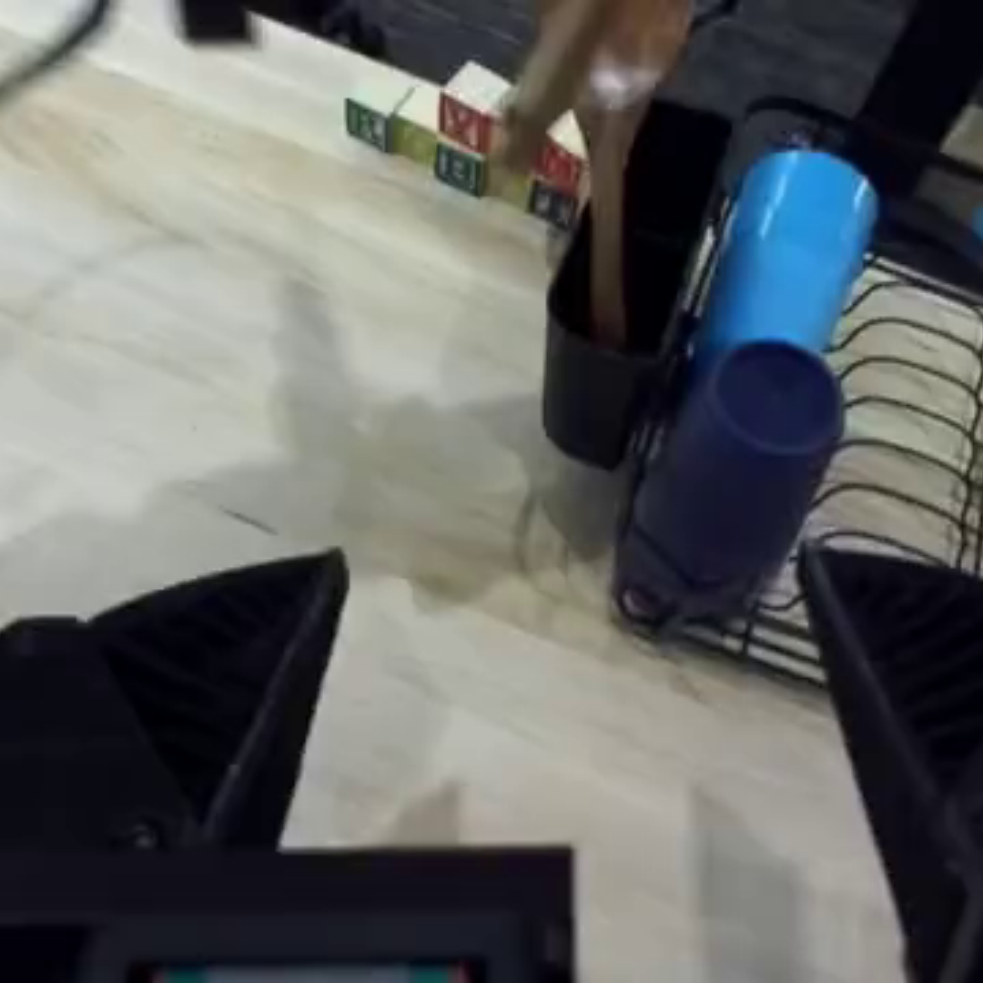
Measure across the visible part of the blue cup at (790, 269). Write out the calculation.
Real size: about 6.9 cm
Opposite edges: (722, 251), (851, 287)
Size in the image = sqrt((851 - 722)^2 + (287 - 251)^2) = 134 px
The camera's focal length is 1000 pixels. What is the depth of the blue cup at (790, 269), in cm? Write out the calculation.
Distance = focal length * real size / size in the image = 1000 * 6.9 / 134 = 51.5 cm
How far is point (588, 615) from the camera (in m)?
0.48
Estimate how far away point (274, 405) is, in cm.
50.9
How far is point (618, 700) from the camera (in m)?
0.47
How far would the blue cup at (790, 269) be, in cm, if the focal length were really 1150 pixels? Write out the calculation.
Distance = focal length * real size / size in the image = 1150 * 6.9 / 134 = 59.2 cm
